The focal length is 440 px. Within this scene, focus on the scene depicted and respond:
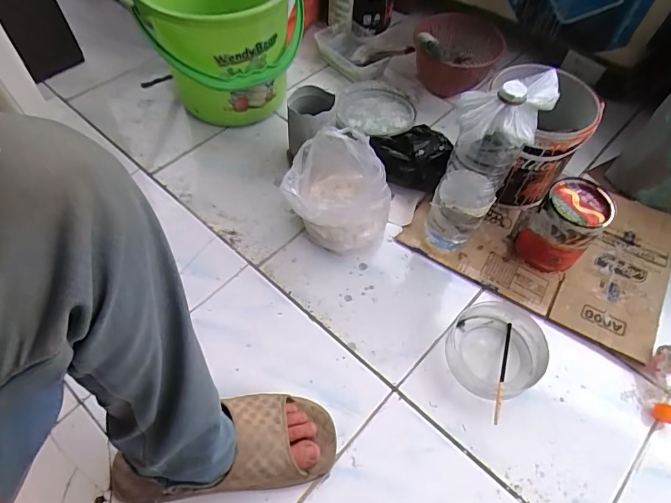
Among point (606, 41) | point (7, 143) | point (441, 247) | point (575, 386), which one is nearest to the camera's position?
point (7, 143)

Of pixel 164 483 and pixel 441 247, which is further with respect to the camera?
pixel 441 247

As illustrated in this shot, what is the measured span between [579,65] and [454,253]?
765 mm

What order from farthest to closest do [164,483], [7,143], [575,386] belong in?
1. [575,386]
2. [164,483]
3. [7,143]

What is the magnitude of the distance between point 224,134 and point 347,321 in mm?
509

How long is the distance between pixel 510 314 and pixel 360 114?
1.829 ft

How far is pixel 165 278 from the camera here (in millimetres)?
366

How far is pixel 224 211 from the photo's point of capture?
2.721 feet

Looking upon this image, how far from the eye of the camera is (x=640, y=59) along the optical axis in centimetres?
105.4

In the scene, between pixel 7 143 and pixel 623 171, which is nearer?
pixel 7 143

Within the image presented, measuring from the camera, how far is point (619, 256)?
810 mm

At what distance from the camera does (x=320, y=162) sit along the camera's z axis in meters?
0.76

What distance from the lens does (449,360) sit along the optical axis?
26.88 inches

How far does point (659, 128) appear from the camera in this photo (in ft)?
2.82

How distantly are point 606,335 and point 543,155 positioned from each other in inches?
12.24

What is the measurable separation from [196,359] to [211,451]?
0.12 metres

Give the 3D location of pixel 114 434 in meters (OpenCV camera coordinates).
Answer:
(-0.222, 0.184, 0.446)

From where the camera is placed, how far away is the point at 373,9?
1.34 metres

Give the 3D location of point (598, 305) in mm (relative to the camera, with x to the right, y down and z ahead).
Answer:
(442, 90, 746)

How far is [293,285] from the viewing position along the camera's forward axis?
747 mm

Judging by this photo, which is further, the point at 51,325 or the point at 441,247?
the point at 441,247

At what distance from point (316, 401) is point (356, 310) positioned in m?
0.18

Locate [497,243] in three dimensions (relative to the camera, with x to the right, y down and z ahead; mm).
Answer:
(297, -16, 817)
